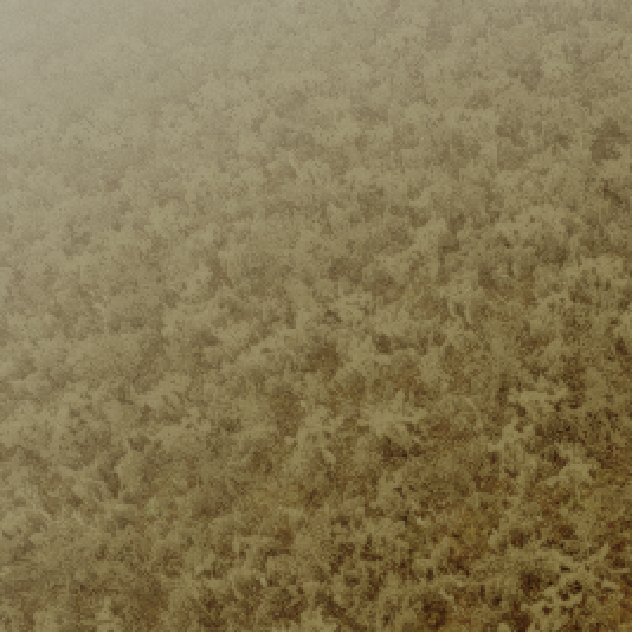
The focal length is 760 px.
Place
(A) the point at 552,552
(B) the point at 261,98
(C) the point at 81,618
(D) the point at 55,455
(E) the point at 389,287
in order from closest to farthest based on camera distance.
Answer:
(A) the point at 552,552 → (C) the point at 81,618 → (D) the point at 55,455 → (E) the point at 389,287 → (B) the point at 261,98

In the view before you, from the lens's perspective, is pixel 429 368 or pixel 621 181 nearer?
pixel 429 368

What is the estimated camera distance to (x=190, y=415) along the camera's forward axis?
890cm

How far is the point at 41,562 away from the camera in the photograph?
26.1 ft

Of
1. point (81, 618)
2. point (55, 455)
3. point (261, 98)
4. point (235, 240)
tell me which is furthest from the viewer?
point (261, 98)

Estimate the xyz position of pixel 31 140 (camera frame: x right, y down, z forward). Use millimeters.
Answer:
(-4743, -3085, 13628)

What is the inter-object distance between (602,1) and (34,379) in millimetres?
9842

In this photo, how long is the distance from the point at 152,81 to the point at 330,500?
9374mm

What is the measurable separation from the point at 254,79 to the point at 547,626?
350 inches

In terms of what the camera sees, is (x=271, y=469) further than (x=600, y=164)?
No

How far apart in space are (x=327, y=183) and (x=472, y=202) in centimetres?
205

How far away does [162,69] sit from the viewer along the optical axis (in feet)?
44.9

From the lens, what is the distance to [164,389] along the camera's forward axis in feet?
28.1

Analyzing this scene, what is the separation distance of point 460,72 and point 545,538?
7369mm

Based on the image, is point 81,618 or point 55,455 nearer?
point 81,618

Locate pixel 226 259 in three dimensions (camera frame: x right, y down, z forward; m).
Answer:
(-1.08, -0.78, 9.97)

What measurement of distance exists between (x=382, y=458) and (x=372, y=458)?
0.17 meters

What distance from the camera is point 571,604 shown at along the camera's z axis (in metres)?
6.21

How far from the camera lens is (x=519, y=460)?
7.19 metres

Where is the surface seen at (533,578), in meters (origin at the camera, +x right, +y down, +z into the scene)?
(1.89, 2.18, 6.77)

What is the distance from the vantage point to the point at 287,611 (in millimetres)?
7356

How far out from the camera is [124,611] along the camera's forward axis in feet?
23.9

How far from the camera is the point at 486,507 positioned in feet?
23.8
